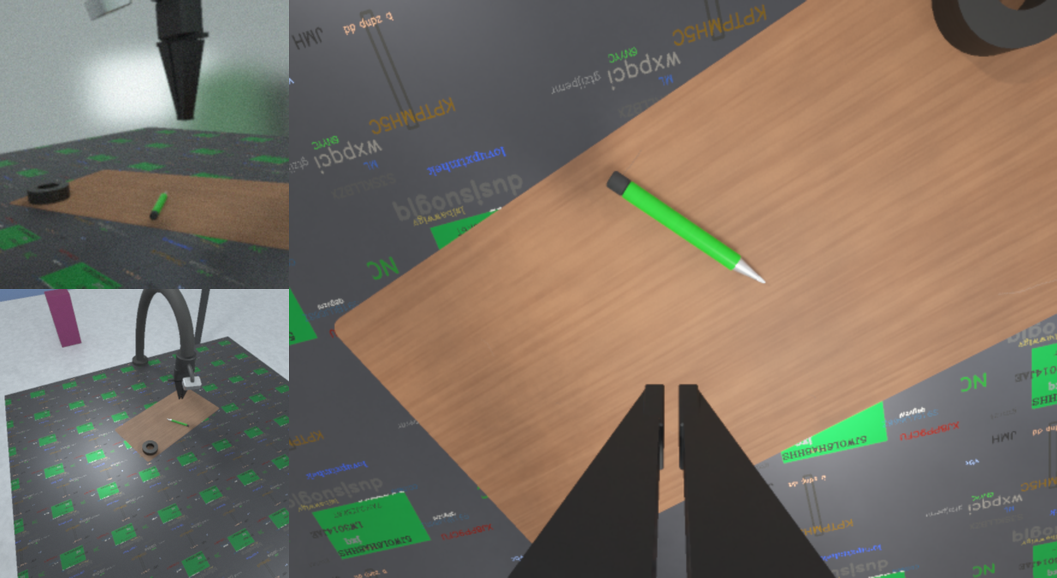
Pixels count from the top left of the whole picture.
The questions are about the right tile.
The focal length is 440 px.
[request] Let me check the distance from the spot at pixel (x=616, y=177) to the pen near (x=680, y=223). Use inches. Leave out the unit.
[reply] 1.5
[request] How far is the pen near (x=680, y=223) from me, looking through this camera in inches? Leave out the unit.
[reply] 9.0
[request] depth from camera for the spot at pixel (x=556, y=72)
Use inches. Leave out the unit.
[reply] 8.4
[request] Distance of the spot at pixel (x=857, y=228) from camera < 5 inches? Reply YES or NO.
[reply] NO
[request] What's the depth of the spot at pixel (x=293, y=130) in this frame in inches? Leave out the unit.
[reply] 8.7
